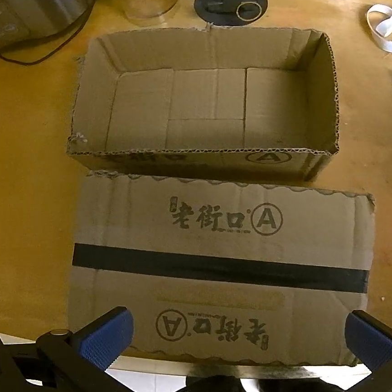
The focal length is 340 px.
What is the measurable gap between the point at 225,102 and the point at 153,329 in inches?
9.32

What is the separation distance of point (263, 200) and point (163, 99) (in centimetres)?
18.2

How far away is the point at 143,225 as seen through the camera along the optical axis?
0.245 meters

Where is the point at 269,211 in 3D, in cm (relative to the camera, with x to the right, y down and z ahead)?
(5.2, 1.0, 23.6)

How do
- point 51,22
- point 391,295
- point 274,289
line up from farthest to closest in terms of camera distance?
point 51,22 > point 391,295 > point 274,289

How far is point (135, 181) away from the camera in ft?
0.831

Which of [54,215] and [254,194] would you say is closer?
[254,194]

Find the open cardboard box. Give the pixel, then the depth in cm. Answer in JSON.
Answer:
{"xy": [205, 97], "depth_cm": 35.3}

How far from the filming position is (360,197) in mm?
229

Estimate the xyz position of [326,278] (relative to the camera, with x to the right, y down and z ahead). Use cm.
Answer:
(9.2, 5.8, 22.1)

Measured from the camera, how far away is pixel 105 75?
0.340m

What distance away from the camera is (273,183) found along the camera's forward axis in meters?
0.334

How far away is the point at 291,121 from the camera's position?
33.5cm

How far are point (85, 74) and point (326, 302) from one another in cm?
29.2

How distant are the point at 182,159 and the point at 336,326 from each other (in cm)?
17.9

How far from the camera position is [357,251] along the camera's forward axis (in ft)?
0.727

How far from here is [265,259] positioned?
230mm

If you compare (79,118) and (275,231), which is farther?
(79,118)
